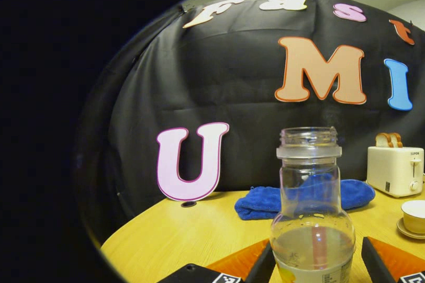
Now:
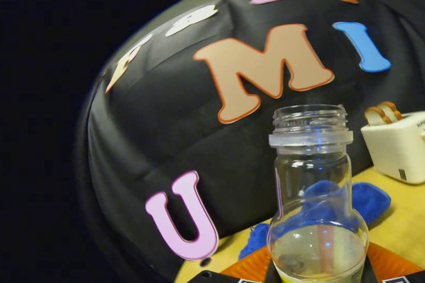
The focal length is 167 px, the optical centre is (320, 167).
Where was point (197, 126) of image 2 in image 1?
[252, 92]
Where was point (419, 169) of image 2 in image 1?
[401, 185]
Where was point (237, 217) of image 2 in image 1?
[243, 176]
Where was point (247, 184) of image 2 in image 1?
[265, 153]
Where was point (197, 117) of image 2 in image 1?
[256, 86]
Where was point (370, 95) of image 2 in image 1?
[386, 125]
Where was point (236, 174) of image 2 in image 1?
[261, 141]
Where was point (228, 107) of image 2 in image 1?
[285, 90]
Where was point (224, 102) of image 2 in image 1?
[284, 85]
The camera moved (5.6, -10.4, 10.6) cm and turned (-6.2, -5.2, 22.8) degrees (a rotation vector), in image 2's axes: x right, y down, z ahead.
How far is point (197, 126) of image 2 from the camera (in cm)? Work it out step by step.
In image 1: (252, 92)
Lens distortion: too large to triangulate
Depth ~ 37.6 cm
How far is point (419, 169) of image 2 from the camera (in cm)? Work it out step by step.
In image 1: (401, 185)
Lens distortion: too large to triangulate
Depth ~ 32.8 cm
